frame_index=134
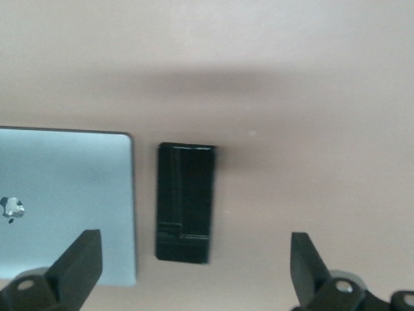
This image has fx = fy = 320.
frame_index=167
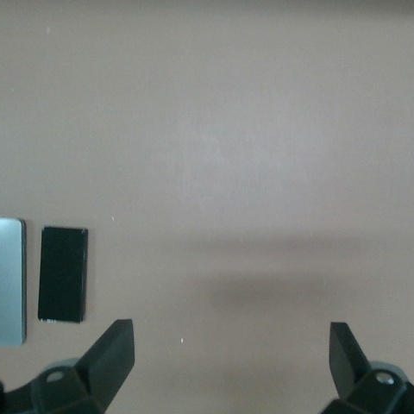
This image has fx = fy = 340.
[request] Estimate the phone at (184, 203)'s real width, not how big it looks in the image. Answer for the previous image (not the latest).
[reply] 70 mm
